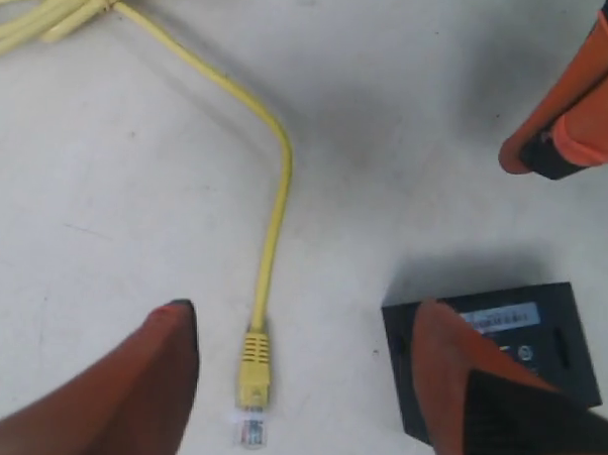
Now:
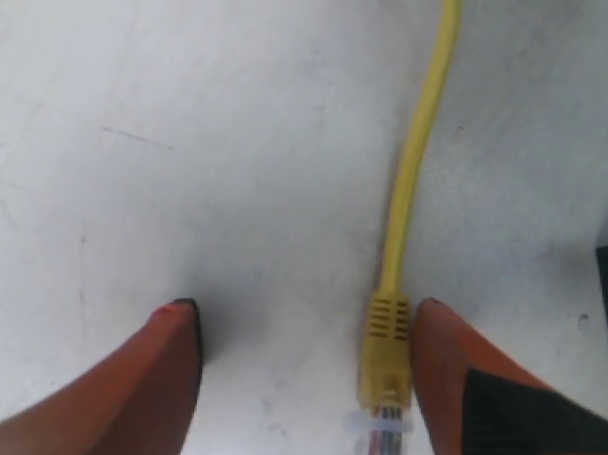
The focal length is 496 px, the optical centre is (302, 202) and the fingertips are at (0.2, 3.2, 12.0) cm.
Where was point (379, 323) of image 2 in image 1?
[249, 353]
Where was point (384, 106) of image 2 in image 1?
[251, 216]
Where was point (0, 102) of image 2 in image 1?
out of view
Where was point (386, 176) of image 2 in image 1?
[252, 260]
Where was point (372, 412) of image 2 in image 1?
[244, 409]
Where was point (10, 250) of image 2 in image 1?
out of view
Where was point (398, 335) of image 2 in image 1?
[261, 360]
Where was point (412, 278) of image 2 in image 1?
[269, 326]
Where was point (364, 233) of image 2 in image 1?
[237, 297]
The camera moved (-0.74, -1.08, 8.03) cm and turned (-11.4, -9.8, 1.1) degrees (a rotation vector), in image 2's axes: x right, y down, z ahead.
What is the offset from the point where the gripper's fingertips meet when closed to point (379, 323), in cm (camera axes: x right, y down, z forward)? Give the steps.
Same point in image 1: (249, 353)
Lens distortion: small
Corrected for the turn = (249, 353) rotated by (11.4, 9.8, -1.1) degrees = (337, 250)
Disparity in y = 250 - 323 = -73 px
Pixels from centre = 250 - 202 = 48 px
Depth = (focal length · move down - pixels from centre · move ahead) / disparity = (496 · (-1.08) - 48 · 8.03) / (-73) = (-535.68 - 385.44) / (-73) = -921.12 / (-73) = 12.6 cm
Right of the camera = (x - centre x) · depth / focal length = (379 - 302) · 12.6 / 496 = 2.0 cm
Down from the camera = (y - centre y) · depth / focal length = (323 - 202) · 12.6 / 496 = 3.1 cm
From the fingertips = (right, down, depth) - fingertips = (2.0, 3.1, 12.6) - (0.2, 3.2, 12.0) = (1.8, -0.1, 0.6) cm
If I closed now, would that point be between the fingertips? maybe
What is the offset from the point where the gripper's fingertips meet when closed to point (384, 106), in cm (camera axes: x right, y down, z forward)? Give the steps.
Same point in image 1: (251, 216)
Lens distortion: small
Corrected for the turn = (251, 216) rotated by (11.4, 9.8, -1.1) degrees = (336, 117)
Disparity in x = 336 - 384 = -48 px
Pixels from centre = 336 - 302 = 34 px
Depth = (focal length · move right - pixels from centre · move ahead) / disparity = (496 · (-0.74) - 34 · 8.03) / (-48) = (-367.04 - 273.02) / (-48) = -640.06 / (-48) = 13.3 cm
Right of the camera = (x - centre x) · depth / focal length = (384 - 302) · 13.3 / 496 = 2.2 cm
Down from the camera = (y - centre y) · depth / focal length = (106 - 202) · 13.3 / 496 = -2.6 cm
From the fingertips = (right, down, depth) - fingertips = (2.2, -2.6, 13.3) - (0.2, 3.2, 12.0) = (2.0, -5.8, 1.3) cm
If I closed now, would that point be between the fingertips? no
